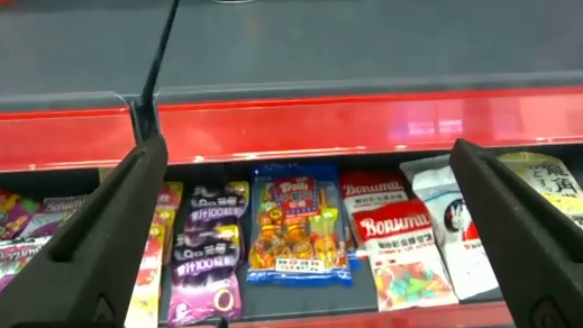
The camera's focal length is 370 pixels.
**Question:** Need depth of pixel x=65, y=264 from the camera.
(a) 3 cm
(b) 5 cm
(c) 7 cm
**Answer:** (c)

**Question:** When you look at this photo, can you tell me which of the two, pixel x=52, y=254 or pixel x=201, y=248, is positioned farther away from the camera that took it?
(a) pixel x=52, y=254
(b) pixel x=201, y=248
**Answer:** (b)

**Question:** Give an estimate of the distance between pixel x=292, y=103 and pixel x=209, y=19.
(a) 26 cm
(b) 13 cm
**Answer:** (b)

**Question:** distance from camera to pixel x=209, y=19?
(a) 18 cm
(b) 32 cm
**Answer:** (b)

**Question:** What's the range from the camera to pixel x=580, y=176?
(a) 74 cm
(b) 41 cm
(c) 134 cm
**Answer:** (a)

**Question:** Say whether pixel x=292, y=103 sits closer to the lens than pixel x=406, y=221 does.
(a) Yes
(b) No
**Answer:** (a)

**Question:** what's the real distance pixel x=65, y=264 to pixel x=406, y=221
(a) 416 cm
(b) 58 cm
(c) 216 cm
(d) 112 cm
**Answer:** (b)

